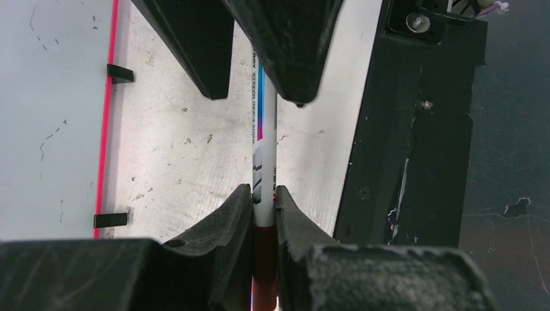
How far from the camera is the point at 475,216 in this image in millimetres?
307

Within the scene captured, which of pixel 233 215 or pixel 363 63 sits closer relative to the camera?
pixel 233 215

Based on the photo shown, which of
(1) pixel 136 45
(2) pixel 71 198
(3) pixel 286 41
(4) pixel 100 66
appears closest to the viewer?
(3) pixel 286 41

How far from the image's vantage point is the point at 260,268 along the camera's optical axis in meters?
0.115

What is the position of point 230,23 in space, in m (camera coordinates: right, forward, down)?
(-0.023, 0.150, -0.073)

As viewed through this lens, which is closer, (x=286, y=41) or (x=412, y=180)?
(x=286, y=41)

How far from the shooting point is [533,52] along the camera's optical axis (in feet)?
1.139

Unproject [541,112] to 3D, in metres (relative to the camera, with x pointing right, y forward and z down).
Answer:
(0.322, 0.333, -0.056)

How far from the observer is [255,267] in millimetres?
115

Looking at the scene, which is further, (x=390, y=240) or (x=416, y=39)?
(x=416, y=39)

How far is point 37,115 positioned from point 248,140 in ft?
0.624

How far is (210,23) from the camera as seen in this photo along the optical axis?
0.142 meters

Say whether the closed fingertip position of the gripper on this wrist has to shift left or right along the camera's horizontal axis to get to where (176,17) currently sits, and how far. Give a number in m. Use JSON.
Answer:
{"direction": "left", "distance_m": 0.039}

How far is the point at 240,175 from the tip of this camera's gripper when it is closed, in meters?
0.160

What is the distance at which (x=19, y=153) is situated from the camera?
22.1 cm

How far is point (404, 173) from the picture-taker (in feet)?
1.027

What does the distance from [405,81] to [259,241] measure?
30.1 cm

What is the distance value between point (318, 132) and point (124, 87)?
0.230 meters

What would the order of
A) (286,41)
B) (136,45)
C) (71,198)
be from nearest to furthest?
(286,41) → (71,198) → (136,45)

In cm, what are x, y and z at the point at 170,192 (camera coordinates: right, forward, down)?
(-11.1, 30.0, 3.5)

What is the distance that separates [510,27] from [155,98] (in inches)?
17.66

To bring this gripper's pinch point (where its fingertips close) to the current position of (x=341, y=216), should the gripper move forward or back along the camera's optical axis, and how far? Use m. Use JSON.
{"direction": "forward", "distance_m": 0.153}

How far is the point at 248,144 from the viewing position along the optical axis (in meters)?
0.314

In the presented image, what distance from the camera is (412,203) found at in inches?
12.08

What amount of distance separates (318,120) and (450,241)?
19.5 cm

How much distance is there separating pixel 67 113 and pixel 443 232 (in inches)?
15.63

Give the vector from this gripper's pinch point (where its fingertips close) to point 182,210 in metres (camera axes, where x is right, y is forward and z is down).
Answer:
(-0.091, 0.148, 0.037)
